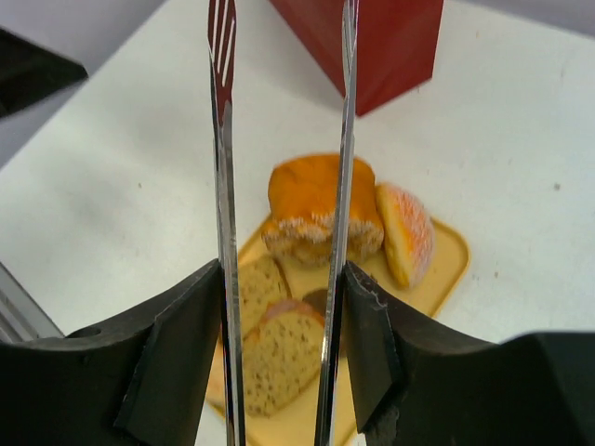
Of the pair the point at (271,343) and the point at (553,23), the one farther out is the point at (553,23).
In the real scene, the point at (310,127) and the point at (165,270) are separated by 0.269 m, point to point.
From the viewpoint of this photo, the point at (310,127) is 0.499 m away.
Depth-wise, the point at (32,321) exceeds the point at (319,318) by 0.152 m.
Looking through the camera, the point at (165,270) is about 0.464 m away.
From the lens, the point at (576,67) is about 0.449 m away.
